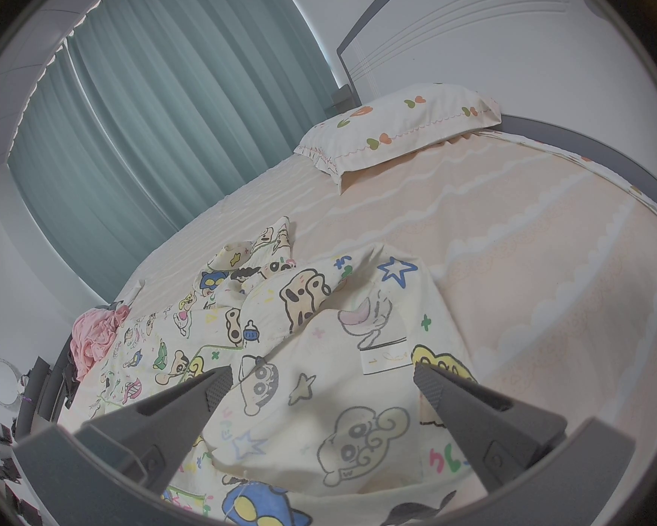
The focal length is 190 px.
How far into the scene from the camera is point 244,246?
279 millimetres

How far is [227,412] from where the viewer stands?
110 mm

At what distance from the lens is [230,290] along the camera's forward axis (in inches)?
6.75

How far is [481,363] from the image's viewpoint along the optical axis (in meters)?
0.08

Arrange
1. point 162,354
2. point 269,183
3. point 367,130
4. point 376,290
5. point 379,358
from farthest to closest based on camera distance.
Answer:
point 269,183 > point 367,130 > point 162,354 > point 376,290 > point 379,358

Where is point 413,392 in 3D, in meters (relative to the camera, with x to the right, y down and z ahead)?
(0.046, 0.067, 0.085)

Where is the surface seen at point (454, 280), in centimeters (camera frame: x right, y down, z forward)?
(8.9, 1.2, 12.2)

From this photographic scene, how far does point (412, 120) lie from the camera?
0.969 ft

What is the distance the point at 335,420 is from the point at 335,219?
0.717ft

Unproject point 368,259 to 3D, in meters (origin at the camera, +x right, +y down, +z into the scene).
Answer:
(0.026, -0.003, 0.126)

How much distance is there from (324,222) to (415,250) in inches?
5.22

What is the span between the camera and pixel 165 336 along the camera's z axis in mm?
196

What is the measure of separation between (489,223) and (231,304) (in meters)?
0.25

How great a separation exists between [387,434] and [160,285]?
618mm

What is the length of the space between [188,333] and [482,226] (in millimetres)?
315

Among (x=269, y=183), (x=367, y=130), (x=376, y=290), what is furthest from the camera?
(x=269, y=183)

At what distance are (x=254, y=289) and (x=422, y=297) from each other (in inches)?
5.38

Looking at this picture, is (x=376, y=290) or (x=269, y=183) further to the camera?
(x=269, y=183)

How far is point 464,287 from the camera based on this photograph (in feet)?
0.38

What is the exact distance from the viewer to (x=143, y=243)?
131.8 centimetres

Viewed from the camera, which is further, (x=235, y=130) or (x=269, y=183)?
(x=235, y=130)

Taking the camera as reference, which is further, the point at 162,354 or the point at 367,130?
the point at 367,130

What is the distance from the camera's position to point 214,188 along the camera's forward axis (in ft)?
4.17
